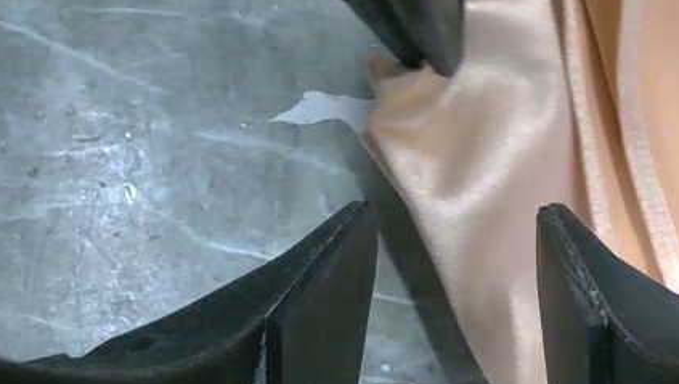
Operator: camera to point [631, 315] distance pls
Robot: Somewhere near 3.1 in.
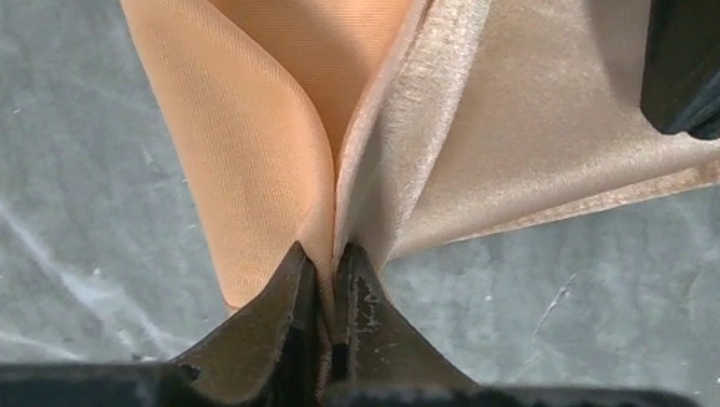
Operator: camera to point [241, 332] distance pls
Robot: Somewhere near 3.7 in.
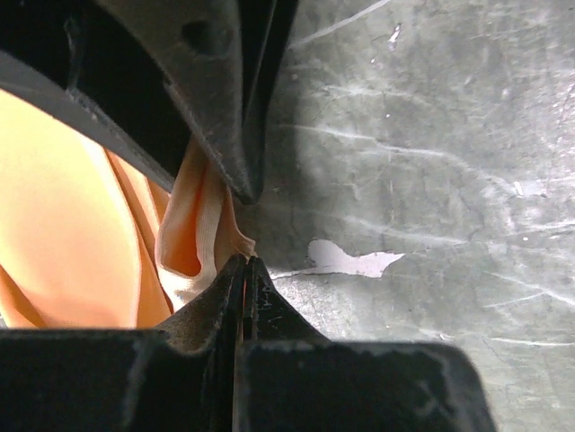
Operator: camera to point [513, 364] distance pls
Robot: Somewhere near 5.5 in.
